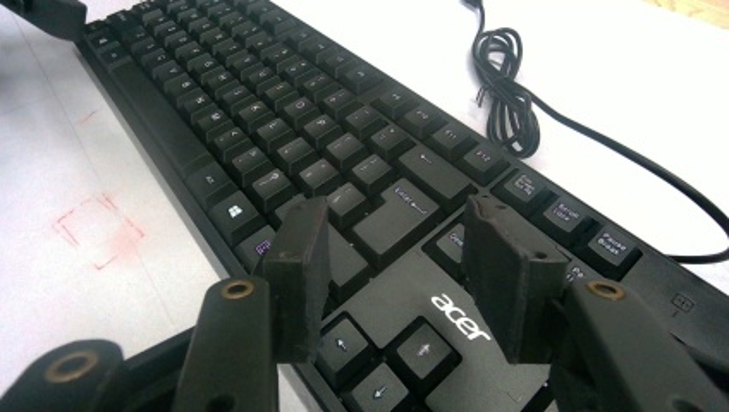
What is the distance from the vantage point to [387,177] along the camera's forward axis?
16.4 cm

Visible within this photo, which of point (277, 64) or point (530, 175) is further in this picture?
point (277, 64)

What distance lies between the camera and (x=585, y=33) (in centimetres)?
26.8

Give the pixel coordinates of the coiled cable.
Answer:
[506,84]

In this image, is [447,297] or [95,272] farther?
[95,272]

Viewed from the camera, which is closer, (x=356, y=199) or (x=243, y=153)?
(x=356, y=199)

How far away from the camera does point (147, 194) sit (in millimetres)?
190

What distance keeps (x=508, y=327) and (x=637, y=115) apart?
0.668 feet

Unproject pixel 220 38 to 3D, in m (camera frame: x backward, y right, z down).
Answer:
(-0.239, -0.092, -0.107)

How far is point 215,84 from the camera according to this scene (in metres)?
0.210

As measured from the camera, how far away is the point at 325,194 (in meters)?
0.162

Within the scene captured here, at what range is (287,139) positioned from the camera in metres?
0.182

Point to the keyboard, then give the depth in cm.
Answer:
[284,103], 19.6 cm

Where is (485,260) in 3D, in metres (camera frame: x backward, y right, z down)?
(-0.086, 0.028, 0.013)

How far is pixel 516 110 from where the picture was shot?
0.194 meters

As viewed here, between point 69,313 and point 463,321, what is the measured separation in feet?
0.518

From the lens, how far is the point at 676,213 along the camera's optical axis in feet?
0.565

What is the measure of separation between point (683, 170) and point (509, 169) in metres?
0.102

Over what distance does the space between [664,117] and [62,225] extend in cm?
32.6
